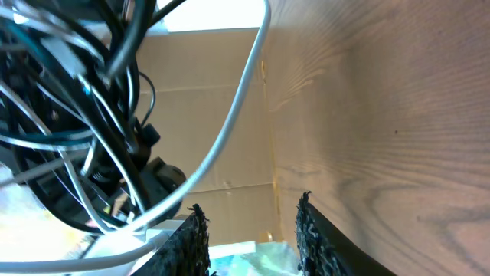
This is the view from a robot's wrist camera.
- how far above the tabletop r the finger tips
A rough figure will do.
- The tips are 8 inches up.
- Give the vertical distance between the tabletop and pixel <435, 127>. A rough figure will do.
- Its height is 0 inches.
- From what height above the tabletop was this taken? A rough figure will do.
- It's 8 inches up.
